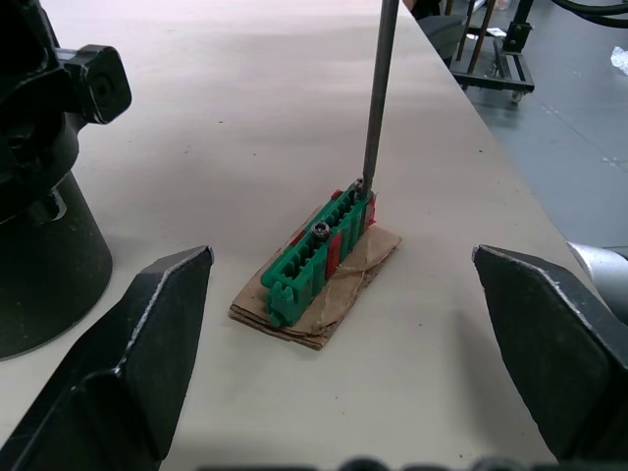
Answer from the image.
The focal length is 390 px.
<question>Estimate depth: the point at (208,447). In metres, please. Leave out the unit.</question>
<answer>0.08</answer>
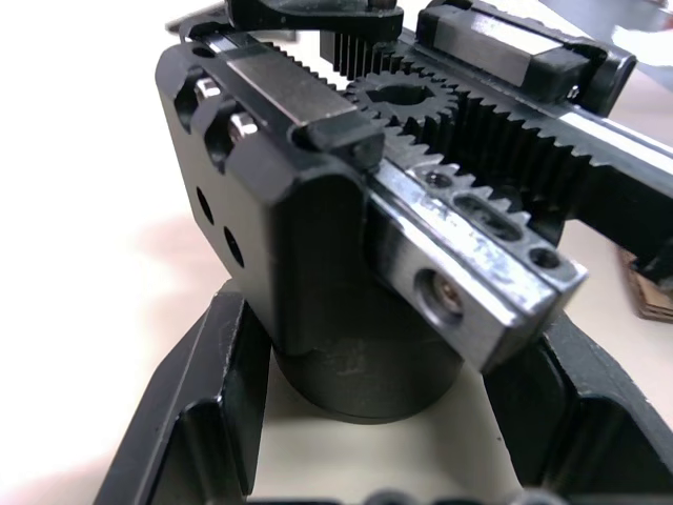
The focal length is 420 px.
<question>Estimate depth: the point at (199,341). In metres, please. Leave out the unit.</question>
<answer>0.07</answer>
